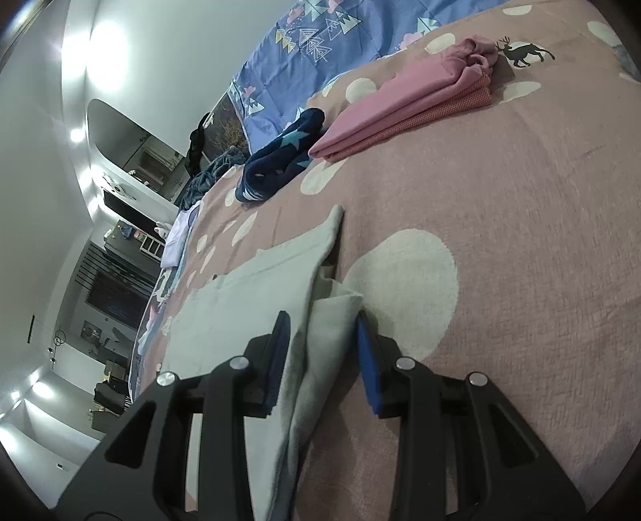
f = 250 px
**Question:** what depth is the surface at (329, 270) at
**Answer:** About 15.6 centimeters

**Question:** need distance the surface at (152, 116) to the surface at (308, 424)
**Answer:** About 226.6 centimeters

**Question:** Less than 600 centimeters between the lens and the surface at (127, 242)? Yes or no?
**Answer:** Yes

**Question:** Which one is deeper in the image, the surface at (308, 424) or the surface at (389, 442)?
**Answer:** The surface at (308, 424)

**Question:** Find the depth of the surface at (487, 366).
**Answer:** About 6.3 centimeters

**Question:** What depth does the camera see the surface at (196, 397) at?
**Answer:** About 6.3 centimeters

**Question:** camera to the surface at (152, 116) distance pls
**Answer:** About 143.5 centimeters

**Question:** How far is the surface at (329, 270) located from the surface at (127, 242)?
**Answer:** About 516.1 centimeters

